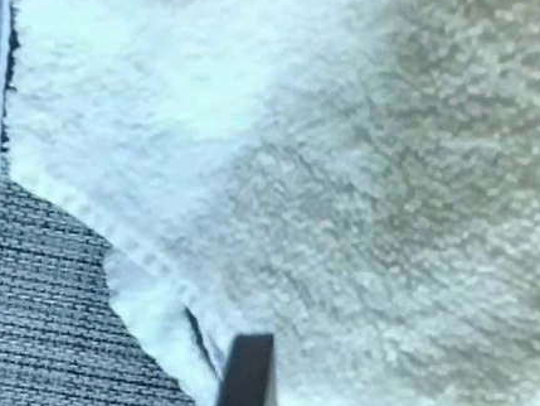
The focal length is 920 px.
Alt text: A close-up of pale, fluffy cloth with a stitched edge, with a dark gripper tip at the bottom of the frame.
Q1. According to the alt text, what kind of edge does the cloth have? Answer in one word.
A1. Stitched

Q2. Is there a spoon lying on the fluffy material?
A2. No

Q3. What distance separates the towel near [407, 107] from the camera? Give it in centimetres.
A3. 16.5 centimetres

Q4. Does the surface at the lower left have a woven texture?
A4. Yes

